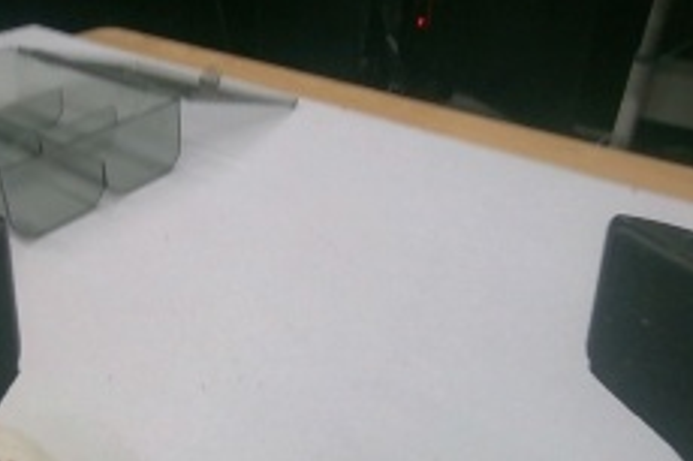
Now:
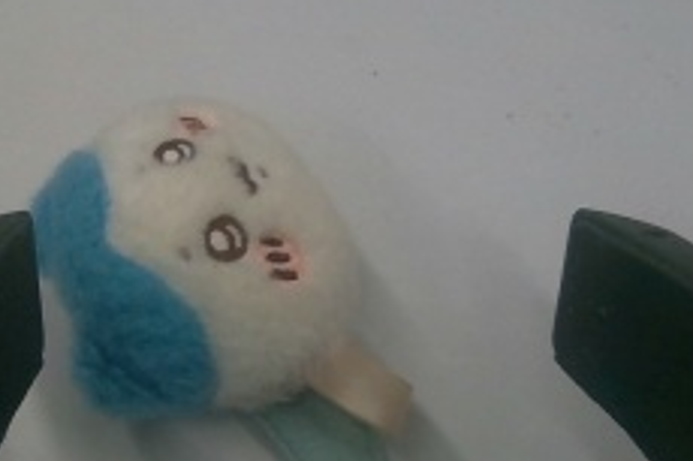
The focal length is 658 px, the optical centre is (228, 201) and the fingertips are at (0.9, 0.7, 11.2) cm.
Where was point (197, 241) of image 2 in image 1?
out of view
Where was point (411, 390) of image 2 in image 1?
out of view
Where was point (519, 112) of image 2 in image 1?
[209, 382]
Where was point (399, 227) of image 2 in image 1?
out of view
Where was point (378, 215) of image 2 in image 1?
out of view
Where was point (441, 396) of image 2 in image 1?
out of view
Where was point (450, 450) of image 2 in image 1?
out of view
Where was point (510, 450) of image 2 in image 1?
out of view
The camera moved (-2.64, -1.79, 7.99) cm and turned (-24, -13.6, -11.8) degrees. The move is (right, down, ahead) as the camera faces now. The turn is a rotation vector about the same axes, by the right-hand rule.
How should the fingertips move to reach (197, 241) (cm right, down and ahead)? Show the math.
In image 1: out of view, so can't triangulate
Depth ≈ 10.8 cm
Right of the camera = (x − centre x) × depth ÷ focal length = (197 − 228) × 10.8 ÷ 658 = -0.5 cm
Down from the camera = (y − centre y) × depth ÷ focal length = (241 − 201) × 10.8 ÷ 658 = 0.7 cm
Offset = (right, down, depth) − fingertips = (-0.5, 0.7, 10.8) − (0.9, 0.7, 11.2) = (-1.4, 0.0, -0.4) cm
If I closed now, would that point be between the fingertips? yes
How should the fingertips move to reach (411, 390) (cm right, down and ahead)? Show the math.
In image 1: out of view, so can't triangulate
Depth ≈ 11.8 cm
Right of the camera = (x − centre x) × depth ÷ focal length = (411 − 228) × 11.8 ÷ 658 = 3.3 cm
Down from the camera = (y − centre y) × depth ÷ focal length = (390 − 201) × 11.8 ÷ 658 = 3.4 cm
Offset = (right, down, depth) − fingertips = (3.3, 3.4, 11.8) − (0.9, 0.7, 11.2) = (2.4, 2.7, 0.6) cm
If I closed now, would that point be between the fingertips? no
